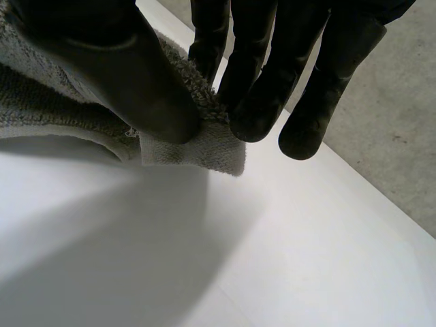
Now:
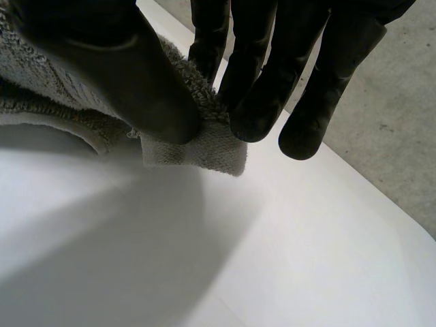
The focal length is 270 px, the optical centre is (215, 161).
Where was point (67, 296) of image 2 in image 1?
[102, 310]
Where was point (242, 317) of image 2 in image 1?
out of view
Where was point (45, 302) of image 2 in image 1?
[82, 316]
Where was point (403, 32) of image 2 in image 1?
[418, 44]
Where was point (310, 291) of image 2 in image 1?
[328, 307]
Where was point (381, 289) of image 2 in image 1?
[398, 306]
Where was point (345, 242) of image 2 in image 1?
[360, 256]
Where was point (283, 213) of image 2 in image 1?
[299, 226]
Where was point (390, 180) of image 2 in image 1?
[403, 192]
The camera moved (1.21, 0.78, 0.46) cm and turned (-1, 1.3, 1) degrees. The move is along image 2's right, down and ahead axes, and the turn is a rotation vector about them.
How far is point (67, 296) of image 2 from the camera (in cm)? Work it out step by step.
Same point in image 1: (102, 310)
Lens distortion: small
Corrected for the turn = (102, 310) rotated by (1, -1.3, -1) degrees = (98, 307)
Disparity in x = 98 - 67 = 31 px
Pixels from centre = 98 - 215 = -117 px
Depth = (focal length * move right - pixels from centre * move ahead) / disparity = (270 * 1.21 - (-117) * 0.46) / 31 = (326.7 - (-53.82)) / 31 = 380.52 / 31 = 12.3 cm
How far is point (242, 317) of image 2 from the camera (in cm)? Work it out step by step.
Same point in image 1: out of view, so can't triangulate
Depth by eye: about 16.0 cm
